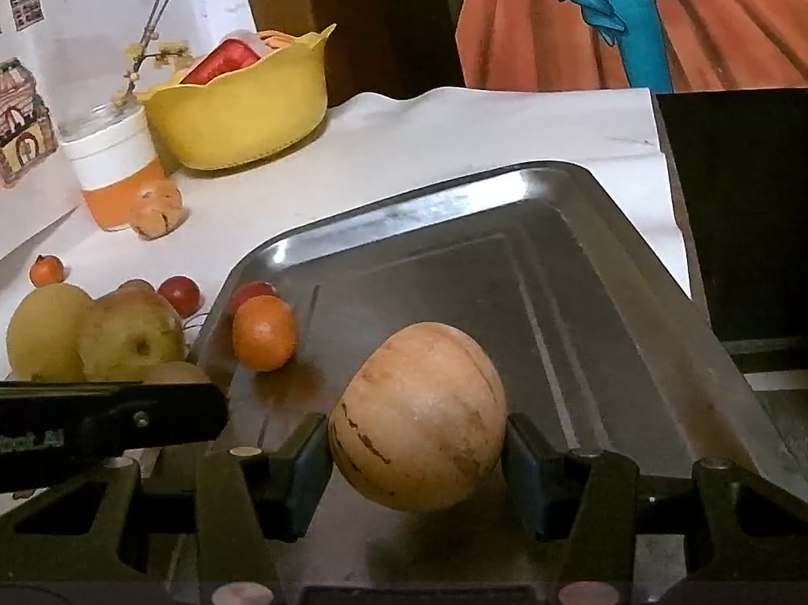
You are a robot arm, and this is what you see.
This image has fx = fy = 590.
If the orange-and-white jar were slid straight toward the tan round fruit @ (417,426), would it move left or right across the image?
right
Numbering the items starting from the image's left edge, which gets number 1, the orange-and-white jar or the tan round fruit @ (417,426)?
the orange-and-white jar
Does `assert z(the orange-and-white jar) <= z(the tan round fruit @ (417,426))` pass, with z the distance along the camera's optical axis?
no
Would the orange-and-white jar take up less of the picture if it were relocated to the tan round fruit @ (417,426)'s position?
no
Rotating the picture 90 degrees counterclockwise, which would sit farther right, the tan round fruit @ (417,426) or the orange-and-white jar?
the tan round fruit
